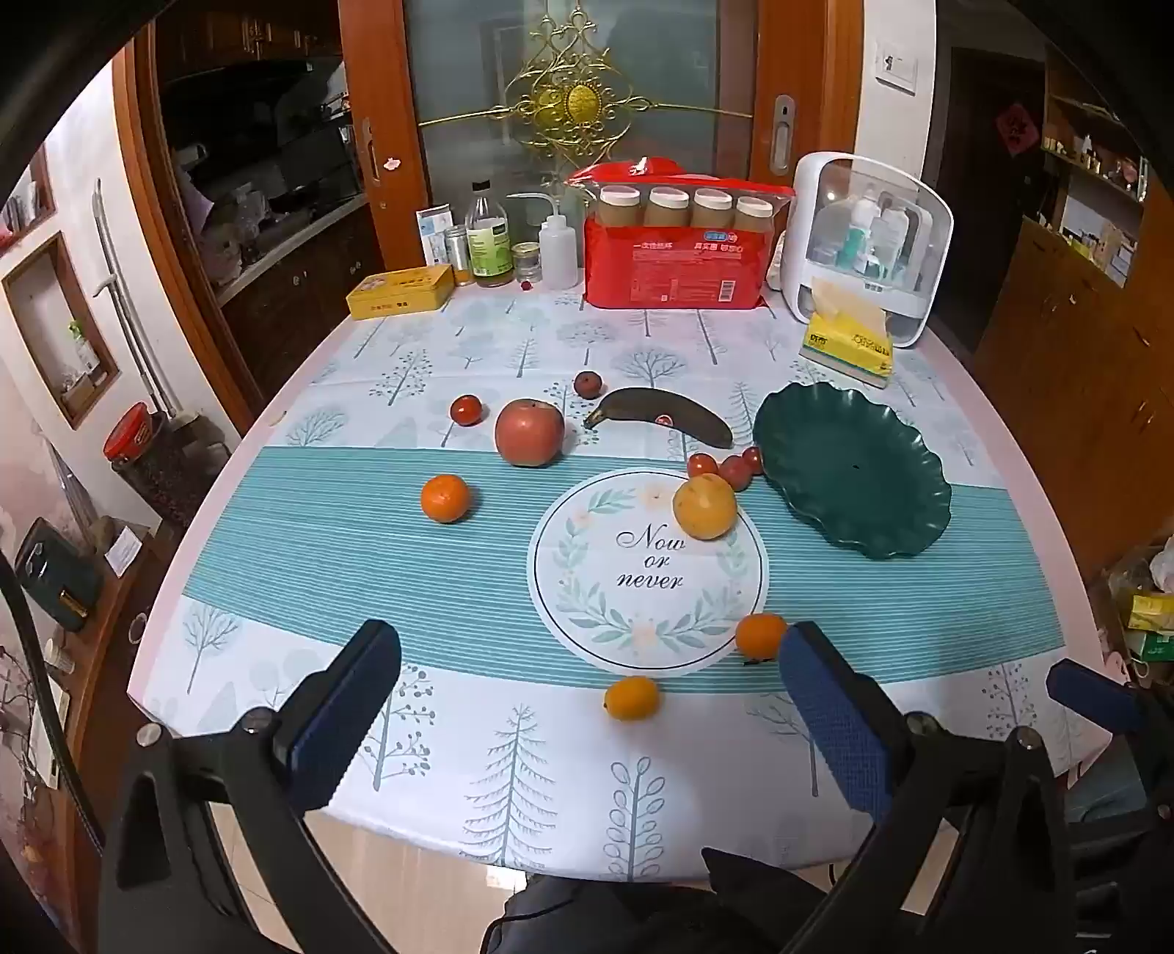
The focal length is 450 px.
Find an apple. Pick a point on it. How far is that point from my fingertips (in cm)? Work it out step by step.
Where the fingertips would meet: at (583, 615), depth ≈ 13.1 cm
Apple: at (527, 432), depth ≈ 40.7 cm
Ahead = object depth - fingertip depth = 40.7 - 13.1 = 27.6 cm
Right of the fingertips ≈ -5.1 cm
Down from the fingertips ≈ -9.4 cm
Distance = sqrt(ahead^2 + right^2 + down^2) = sqrt(27.6^2 + (-5.1)^2 + (-9.4)^2) = 29.6 cm
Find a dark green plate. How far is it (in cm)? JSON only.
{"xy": [862, 475], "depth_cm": 41.3}
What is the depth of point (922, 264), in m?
0.482
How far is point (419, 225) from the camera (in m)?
0.689
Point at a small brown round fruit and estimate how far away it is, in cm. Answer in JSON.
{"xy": [588, 385], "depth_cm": 49.0}
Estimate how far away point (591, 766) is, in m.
0.266
